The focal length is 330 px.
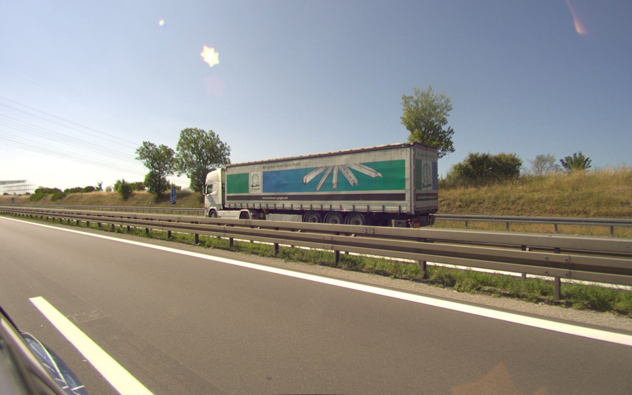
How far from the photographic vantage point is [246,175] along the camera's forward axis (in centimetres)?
2077

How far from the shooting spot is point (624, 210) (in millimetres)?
16188

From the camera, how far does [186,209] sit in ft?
141

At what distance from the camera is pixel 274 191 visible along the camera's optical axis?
62.4ft

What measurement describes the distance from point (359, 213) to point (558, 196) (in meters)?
12.4

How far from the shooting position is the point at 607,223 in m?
14.3

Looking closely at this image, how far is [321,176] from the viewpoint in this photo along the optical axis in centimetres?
1667

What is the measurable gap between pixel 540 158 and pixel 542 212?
6995 mm

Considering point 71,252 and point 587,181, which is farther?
point 587,181

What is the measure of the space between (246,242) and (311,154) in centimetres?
754

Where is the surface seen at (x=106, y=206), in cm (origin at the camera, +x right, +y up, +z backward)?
(-3883, -191, -6233)

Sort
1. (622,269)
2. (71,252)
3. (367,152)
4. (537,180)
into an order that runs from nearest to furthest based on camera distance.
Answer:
(622,269), (71,252), (367,152), (537,180)

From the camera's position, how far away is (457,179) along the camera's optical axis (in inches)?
482

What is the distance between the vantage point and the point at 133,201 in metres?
58.4

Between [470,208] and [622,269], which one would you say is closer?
[622,269]

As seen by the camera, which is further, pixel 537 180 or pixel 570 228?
pixel 537 180

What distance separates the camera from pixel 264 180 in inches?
771

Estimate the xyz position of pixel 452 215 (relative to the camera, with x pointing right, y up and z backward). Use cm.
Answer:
(553, -74, -1289)

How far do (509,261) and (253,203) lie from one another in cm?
1677

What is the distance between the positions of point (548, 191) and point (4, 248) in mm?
26032

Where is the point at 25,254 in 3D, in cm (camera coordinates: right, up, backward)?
(-823, -163, -948)

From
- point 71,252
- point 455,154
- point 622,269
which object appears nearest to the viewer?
point 622,269

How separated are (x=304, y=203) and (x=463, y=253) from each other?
1248 cm
